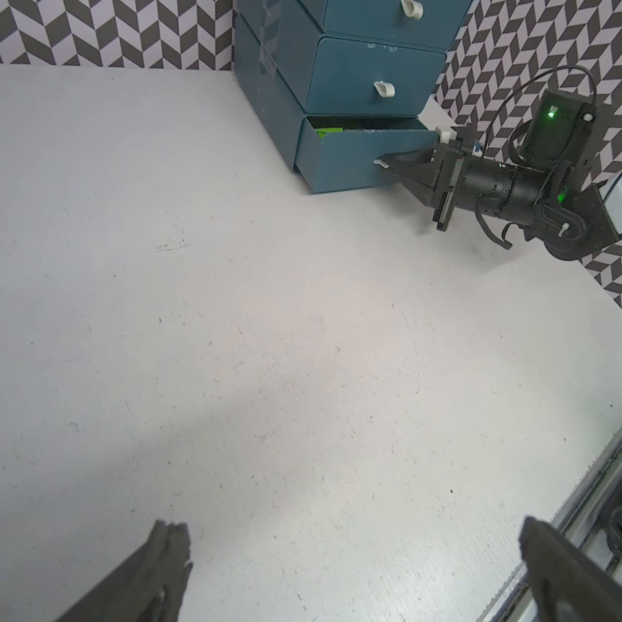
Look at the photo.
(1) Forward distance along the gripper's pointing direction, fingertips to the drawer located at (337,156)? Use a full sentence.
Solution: The drawer located at (337,156) lies ahead of the gripper tips, along the gripper axis, by 0.421 m.
